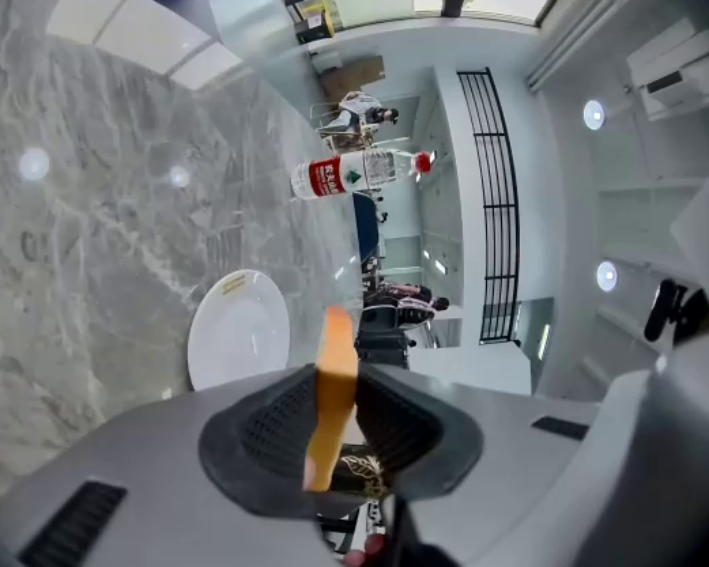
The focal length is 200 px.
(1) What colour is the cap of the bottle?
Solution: The bottle's cap is red.
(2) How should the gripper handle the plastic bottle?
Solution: Grip it gently around the body and keep it upright so the thin plastic isn't crushed.
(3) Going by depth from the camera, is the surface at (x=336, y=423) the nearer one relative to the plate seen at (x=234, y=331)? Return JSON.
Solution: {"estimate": true}
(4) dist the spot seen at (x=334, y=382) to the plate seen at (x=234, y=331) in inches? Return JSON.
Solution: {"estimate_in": 4.9}
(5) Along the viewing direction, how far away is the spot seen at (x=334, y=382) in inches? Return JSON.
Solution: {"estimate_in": 3.9}
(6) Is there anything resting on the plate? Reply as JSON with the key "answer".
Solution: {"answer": "no"}
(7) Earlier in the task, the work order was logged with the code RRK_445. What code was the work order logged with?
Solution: RRK_445
